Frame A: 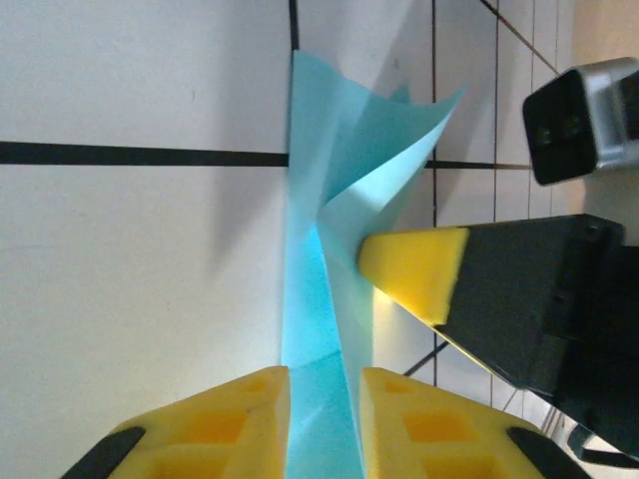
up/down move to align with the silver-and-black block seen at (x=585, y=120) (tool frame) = up by 0.048 metres
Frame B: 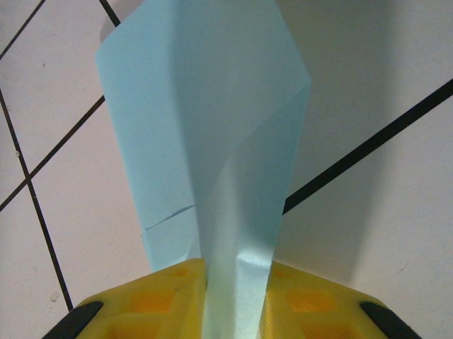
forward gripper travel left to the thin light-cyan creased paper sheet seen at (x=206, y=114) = 0.041 metres
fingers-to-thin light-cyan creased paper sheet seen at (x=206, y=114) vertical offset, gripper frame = up by 0.043 metres
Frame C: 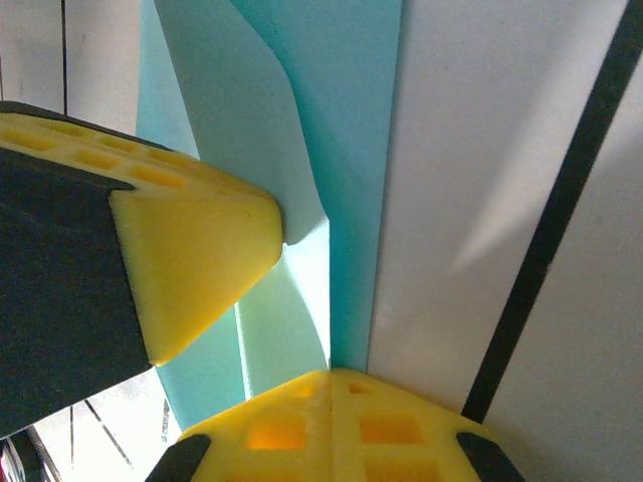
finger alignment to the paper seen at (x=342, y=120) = right by 0.002 metres, up by 0.059 metres
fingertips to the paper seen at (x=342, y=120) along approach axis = 0.018 metres
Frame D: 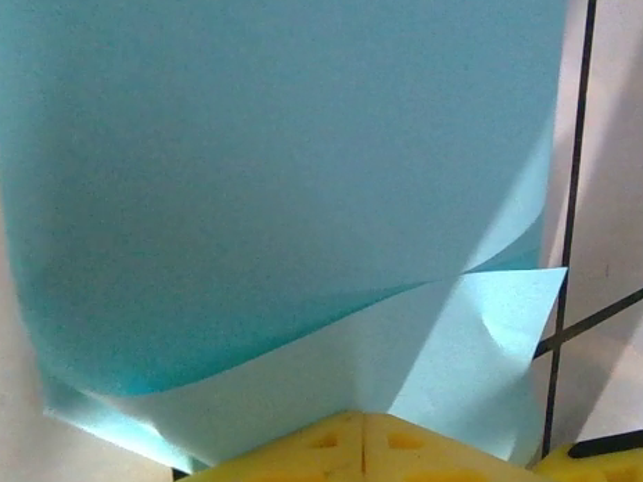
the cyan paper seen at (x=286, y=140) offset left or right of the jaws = left by 0.010 metres
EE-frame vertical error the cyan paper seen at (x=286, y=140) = up by 0.051 metres
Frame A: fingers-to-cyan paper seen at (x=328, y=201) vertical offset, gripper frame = up by 0.024 metres
